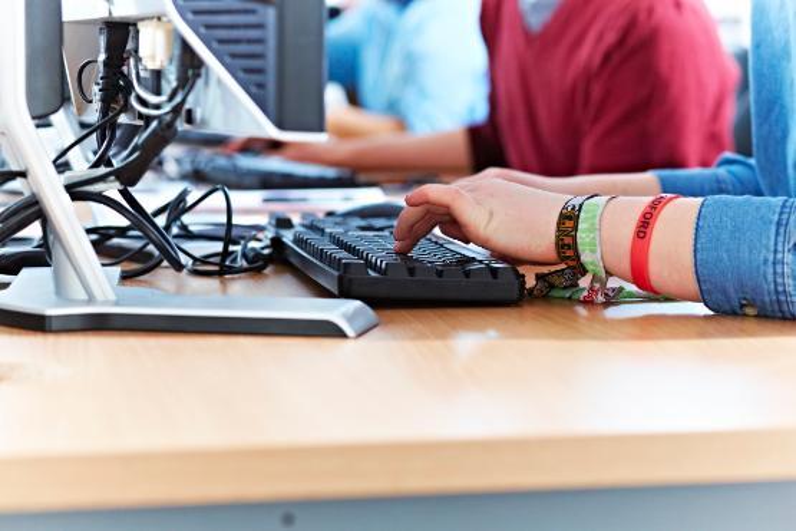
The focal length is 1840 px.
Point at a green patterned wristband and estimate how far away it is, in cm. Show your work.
Pixel: (593, 236)
Edge pixels: (593, 198), (593, 274)
Size in the image = 274 - 198 = 76 px
Physical size: about 5.5 cm
Distance from the camera = focal length * physical size / size in the image = 1840 * 5.5 / 76 = 133.2 cm
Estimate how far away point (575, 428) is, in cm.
99.4
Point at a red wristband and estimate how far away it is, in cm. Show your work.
Pixel: (646, 241)
Edge pixels: (638, 287), (659, 195)
Size in the image = sqrt((659 - 638)^2 + (287 - 195)^2) = 94 px
Physical size: about 6.7 cm
Distance from the camera = focal length * physical size / size in the image = 1840 * 6.7 / 94 = 131.1 cm
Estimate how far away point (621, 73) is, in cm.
241.5
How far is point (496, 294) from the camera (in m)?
1.300
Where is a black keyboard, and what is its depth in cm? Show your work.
Pixel: (390, 271)
Edge pixels: (276, 240), (522, 289)
Size in the image = sqrt((522 - 276)^2 + (289 - 240)^2) = 251 px
Physical size: about 18.0 cm
Distance from the camera = focal length * physical size / size in the image = 1840 * 18.0 / 251 = 132.0 cm
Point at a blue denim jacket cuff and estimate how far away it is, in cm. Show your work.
Pixel: (747, 256)
Edge pixels: (737, 197), (756, 315)
Size in the image = sqrt((756 - 737)^2 + (315 - 197)^2) = 120 px
Physical size: about 8.2 cm
Distance from the camera = focal length * physical size / size in the image = 1840 * 8.2 / 120 = 125.7 cm
